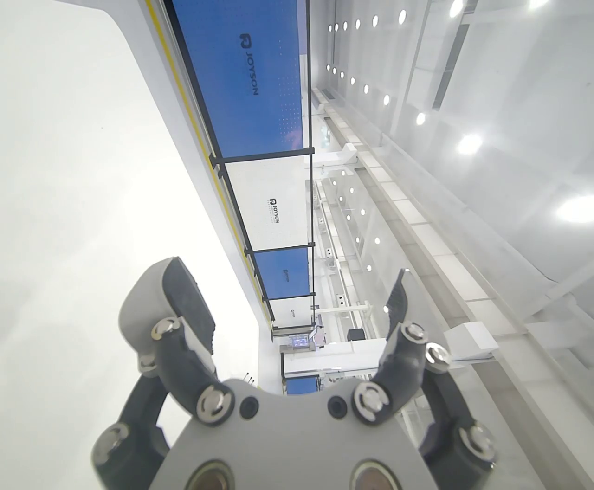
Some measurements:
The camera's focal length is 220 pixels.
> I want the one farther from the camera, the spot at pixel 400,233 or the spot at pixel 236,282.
The spot at pixel 400,233.
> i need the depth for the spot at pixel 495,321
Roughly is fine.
2.7 m.
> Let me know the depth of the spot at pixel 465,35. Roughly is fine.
2.6 m.
